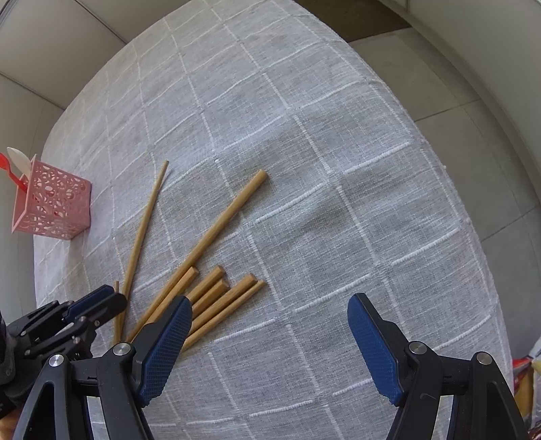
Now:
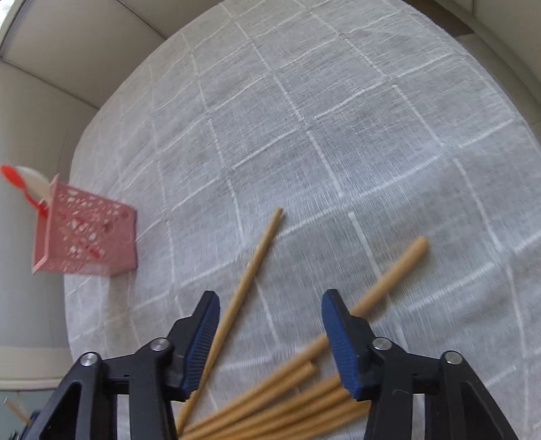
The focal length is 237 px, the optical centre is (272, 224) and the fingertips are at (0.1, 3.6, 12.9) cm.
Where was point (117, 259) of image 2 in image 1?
[76, 220]
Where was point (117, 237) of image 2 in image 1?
[76, 203]
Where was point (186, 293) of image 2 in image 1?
[119, 233]
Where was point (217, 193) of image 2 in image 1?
[144, 162]
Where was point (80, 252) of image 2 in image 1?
[48, 215]
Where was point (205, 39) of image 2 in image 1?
[148, 50]
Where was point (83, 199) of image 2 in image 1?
[53, 174]
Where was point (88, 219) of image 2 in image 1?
[56, 190]
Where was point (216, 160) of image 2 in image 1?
[145, 140]
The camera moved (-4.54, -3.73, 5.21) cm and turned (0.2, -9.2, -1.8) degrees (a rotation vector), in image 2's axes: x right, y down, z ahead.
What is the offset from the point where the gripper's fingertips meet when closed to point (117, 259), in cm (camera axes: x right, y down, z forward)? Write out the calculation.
Match in image 1: (76, 220)
Lens distortion: too large to triangulate
Estimated depth ≈ 16.3 cm
Right of the camera ≈ -12.8 cm
Down from the camera ≈ 2.9 cm
From the fingertips = (right, down, depth) - fingertips = (-12.8, 2.9, 16.3) - (0.1, 3.6, 12.9) = (-12.9, -0.7, 3.4) cm
Between the fingers? no
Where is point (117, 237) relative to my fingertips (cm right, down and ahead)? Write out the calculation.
Match in image 1: (76, 203)
Lens distortion: too large to triangulate
Estimated depth ≈ 16.9 cm
Right of the camera ≈ -13.1 cm
Down from the camera ≈ 1.1 cm
From the fingertips = (right, down, depth) - fingertips = (-13.1, 1.1, 16.9) - (0.1, 3.6, 12.9) = (-13.2, -2.5, 4.0) cm
Between the fingers? no
